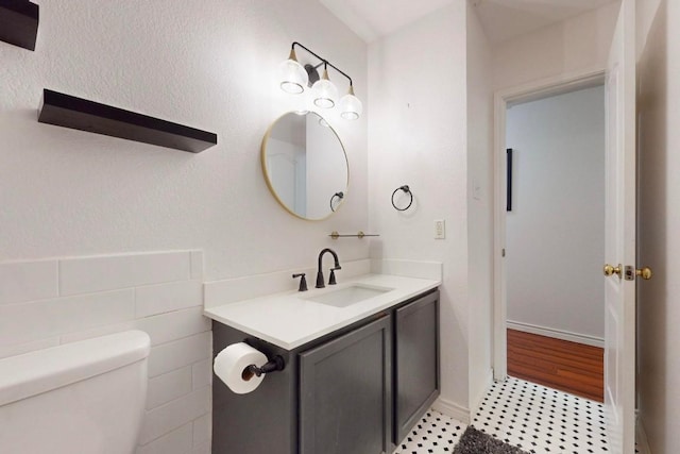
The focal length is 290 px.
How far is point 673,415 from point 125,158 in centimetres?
224

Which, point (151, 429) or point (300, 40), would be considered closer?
point (151, 429)

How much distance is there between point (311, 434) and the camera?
3.10ft

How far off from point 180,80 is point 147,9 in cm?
25

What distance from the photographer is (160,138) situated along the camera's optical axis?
3.34ft

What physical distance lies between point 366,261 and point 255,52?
4.68 feet

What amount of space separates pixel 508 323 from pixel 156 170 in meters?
3.53

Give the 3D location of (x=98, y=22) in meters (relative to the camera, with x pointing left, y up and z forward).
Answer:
(0.80, 0.68, 0.95)

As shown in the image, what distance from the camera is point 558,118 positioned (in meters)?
2.86

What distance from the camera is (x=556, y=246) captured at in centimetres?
287

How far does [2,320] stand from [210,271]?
580 millimetres

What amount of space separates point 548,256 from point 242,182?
3062mm

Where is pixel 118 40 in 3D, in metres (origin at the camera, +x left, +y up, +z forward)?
(0.77, 0.65, 0.99)

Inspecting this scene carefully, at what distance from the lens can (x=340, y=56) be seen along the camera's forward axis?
1914 millimetres

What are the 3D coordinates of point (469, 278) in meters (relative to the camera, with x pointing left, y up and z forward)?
(-0.77, -0.30, 1.71)

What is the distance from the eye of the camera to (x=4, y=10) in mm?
685

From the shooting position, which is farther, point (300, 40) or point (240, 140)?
point (300, 40)

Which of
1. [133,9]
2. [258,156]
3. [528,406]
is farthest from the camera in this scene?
[528,406]

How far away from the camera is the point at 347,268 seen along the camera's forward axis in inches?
75.2

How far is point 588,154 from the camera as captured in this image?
2.71 metres

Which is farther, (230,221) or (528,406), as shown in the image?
(528,406)

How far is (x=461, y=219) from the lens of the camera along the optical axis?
1.71m

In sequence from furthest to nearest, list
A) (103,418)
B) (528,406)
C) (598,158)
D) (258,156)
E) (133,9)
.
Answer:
(598,158) → (528,406) → (258,156) → (133,9) → (103,418)
